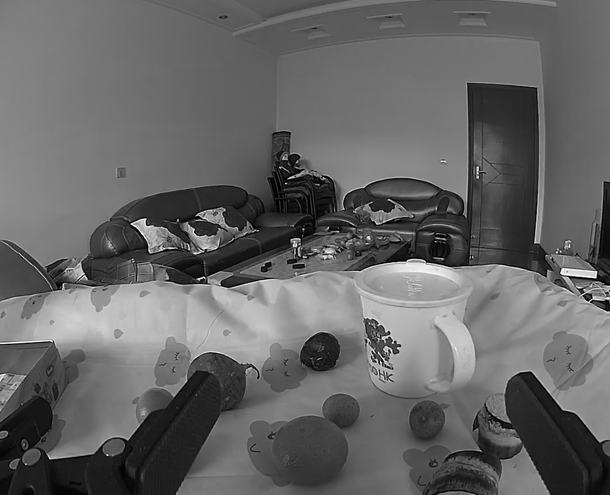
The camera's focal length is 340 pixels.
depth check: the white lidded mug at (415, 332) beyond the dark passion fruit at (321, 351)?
No
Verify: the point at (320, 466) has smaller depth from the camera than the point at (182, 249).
Yes
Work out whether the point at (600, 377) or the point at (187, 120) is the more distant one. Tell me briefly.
the point at (187, 120)
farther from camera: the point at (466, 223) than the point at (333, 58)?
No
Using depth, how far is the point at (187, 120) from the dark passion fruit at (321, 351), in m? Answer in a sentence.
They're about 3.59 m apart.
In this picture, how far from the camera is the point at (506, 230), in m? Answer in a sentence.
The camera is 3.72 m from the point at (506, 230).
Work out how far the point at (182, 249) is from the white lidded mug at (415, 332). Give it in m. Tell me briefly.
2.39 m
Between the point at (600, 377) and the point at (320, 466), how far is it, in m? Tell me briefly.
Approximately 0.22 m.
